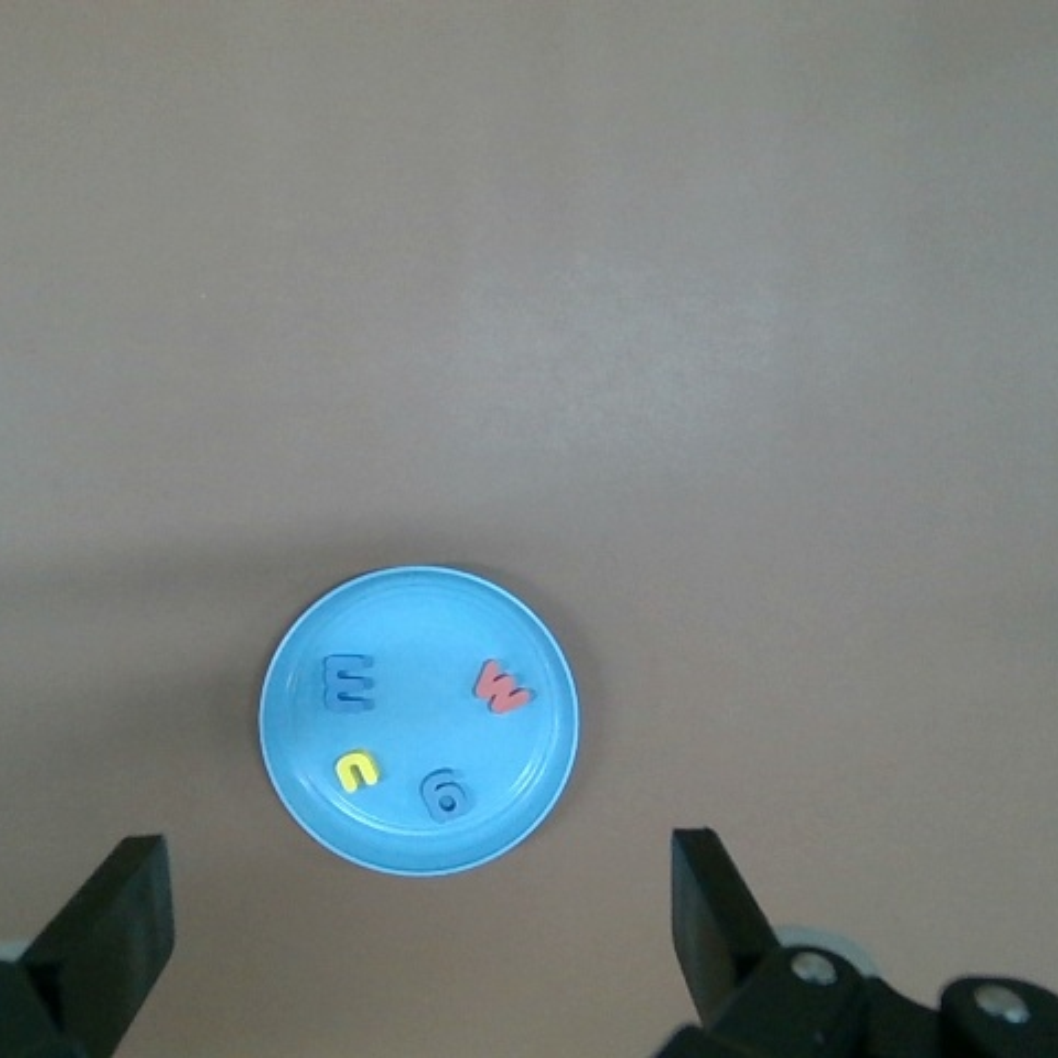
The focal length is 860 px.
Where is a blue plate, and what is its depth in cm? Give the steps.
Position in the image: (417, 710)
Edge pixels: (261, 720), (578, 720)
Apparent span = 578 - 261 = 317 px
Real span: about 19.7 cm
Depth = focal length * real span / apparent span = 860 * 19.7 / 317 = 53.4 cm
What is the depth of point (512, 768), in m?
0.550
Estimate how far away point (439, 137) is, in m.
0.516
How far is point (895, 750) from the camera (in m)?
0.557
